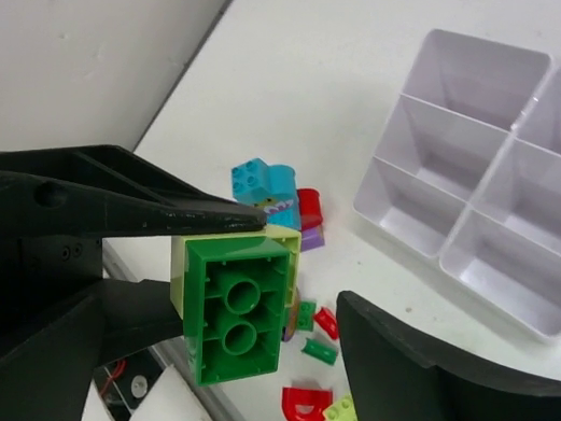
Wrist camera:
Of the gripper's left or right sides in the wrist camera view, which one has the green lego seen at (308, 308)?
Answer:
Right.
Would `dist(the green lego seen at (308, 308)) < dist(the green brick seen at (236, 276))` evaluate to true, with dist measured from the camera?
Answer:
No.
